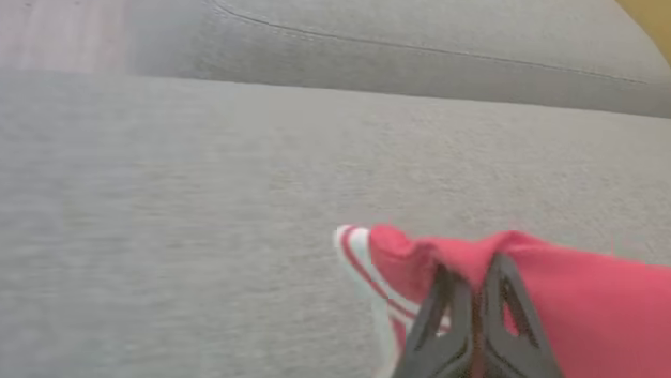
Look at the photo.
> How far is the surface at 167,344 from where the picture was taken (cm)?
16.0 centimeters
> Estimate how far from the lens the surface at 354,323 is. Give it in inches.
6.8 inches
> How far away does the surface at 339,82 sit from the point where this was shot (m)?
0.431 meters
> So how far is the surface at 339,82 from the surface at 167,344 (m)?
0.303 meters
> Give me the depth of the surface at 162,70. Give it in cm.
45.1 centimeters
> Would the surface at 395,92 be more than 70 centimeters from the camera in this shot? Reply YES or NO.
NO
